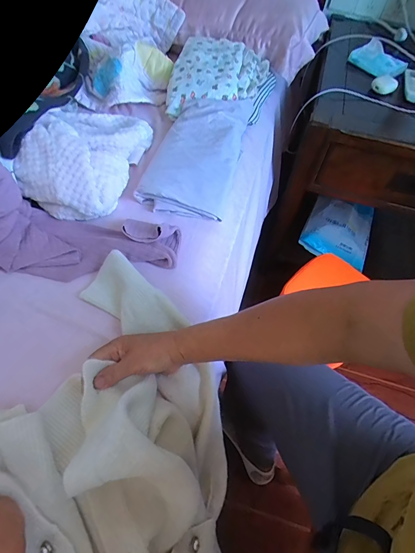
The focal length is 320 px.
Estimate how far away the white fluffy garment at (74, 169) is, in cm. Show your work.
Edge pixels: (13, 162), (138, 162)
Physical size ≈ 22.4 cm
Size in pixels = 138 - 13 = 125 px
Distance from the camera = focal length × physical size / size in pixels = 320 × 22.4 / 125 = 57.3 cm
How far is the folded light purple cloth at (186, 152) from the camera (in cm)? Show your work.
Edge pixels: (208, 99), (176, 213)
Physical size ≈ 23.8 cm
Size in pixels = √((208 - 176)² + (213 - 99)²) = 118 px
Distance from the camera = focal length × physical size / size in pixels = 320 × 23.8 / 118 = 64.5 cm
